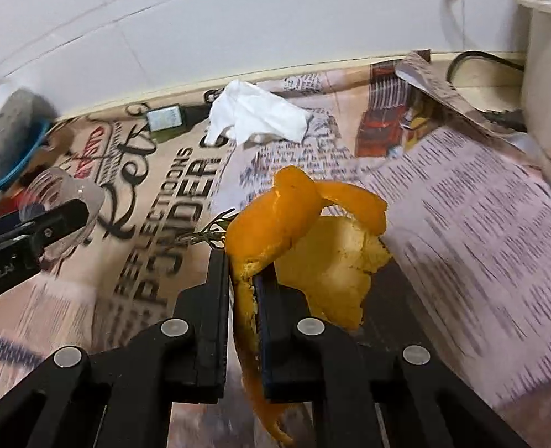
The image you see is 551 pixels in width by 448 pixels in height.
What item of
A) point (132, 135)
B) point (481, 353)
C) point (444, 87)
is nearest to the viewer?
point (481, 353)

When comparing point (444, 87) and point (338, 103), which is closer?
point (444, 87)

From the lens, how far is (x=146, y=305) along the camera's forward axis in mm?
296

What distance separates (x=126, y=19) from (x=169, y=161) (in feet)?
0.66

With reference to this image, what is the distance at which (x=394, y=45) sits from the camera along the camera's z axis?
342 mm

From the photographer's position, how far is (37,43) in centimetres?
38.1

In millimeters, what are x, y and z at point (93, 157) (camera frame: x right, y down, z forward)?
(-284, -99, 467)

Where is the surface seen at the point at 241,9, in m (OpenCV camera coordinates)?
(-0.034, -0.245, 0.332)

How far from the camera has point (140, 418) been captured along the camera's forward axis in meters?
0.05

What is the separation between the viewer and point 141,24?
0.36 metres

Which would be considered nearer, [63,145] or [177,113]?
[177,113]

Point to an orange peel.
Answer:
(305, 232)

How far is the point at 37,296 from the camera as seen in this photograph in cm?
33.2

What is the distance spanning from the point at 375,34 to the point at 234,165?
226 millimetres

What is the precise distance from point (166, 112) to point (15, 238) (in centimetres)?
32.4

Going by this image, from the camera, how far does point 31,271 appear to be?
4.93 inches

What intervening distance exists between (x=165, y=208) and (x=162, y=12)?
24.3 cm

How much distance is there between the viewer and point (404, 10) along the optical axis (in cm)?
30.3
